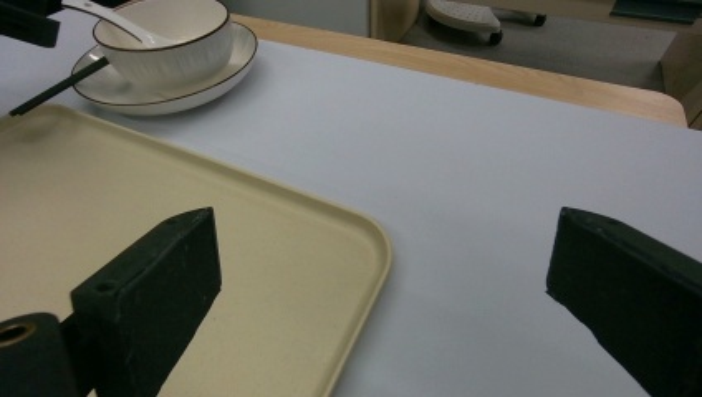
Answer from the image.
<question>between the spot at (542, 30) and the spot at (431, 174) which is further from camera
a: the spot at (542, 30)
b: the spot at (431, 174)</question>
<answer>a</answer>
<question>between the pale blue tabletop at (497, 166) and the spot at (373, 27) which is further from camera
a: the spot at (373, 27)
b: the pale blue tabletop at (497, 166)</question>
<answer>a</answer>
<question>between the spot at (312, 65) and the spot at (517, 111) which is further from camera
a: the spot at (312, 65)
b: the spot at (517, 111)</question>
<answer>a</answer>
